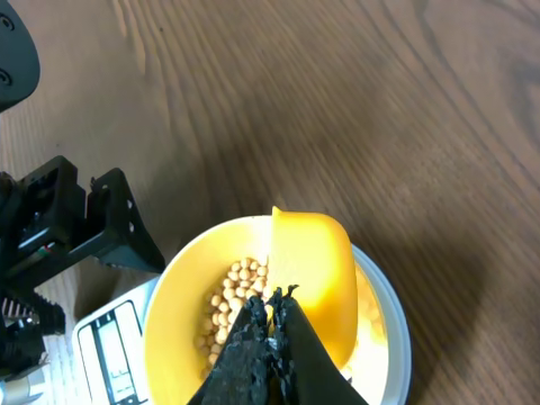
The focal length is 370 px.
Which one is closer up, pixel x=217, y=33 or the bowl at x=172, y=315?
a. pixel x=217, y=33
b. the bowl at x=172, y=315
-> b.
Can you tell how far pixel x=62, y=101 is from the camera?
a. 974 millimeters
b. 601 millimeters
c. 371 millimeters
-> c.
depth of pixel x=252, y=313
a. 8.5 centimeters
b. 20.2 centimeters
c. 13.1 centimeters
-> a.
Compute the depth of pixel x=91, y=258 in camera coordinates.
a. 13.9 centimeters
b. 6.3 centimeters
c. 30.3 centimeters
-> c.
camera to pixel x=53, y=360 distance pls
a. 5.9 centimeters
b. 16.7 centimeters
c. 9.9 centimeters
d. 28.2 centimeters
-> d.
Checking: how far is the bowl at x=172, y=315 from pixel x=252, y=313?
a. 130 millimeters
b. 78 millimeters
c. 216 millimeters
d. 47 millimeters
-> a.
